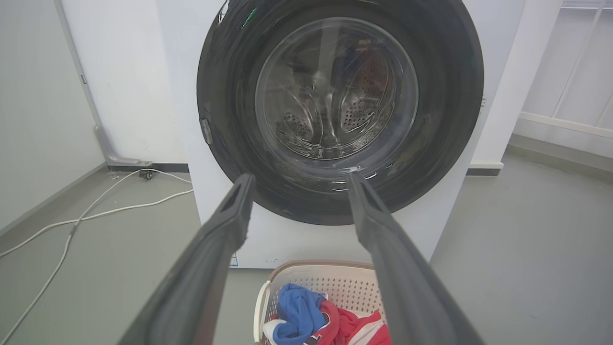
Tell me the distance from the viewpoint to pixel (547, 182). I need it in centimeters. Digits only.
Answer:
113.8
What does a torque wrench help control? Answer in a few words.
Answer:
How tightly a bolt is turned
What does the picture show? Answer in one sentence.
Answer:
A two-fingered gripper faces a white front-loading washing machine with a dark round door rim, and a basket of red, blue and white fabric sits on the grey floor below.
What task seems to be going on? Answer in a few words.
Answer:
Loading or unloading laundry
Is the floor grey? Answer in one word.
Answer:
Yes
